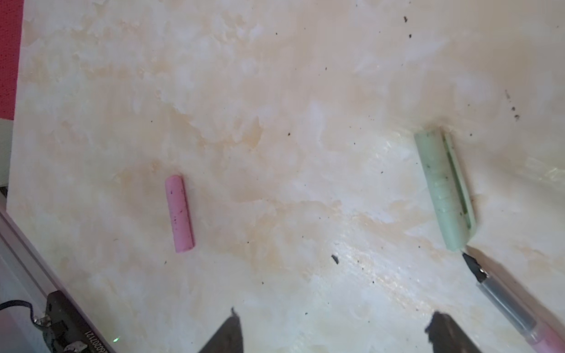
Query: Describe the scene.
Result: A few small items lie on a cream, mottled surface with dark specks. There is a short pink stick on the left, and a pale green piece on the right next to the dark tip of a pen. Dark gripper tips show at the bottom edge, and part of a device with a black cable is at the lower left.
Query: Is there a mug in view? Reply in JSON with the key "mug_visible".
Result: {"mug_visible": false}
Query: The pale green cap seen at 446,190 is how far from the camera? Roughly is fine. Reply in plain English.
Result: That's 14 centimeters.
Query: Compute the depth of the point at 444,350 in camera coordinates. Roughly is fine. Reply in plain English.
Result: It's 7 centimeters away.
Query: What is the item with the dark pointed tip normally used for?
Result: Writing or drawing
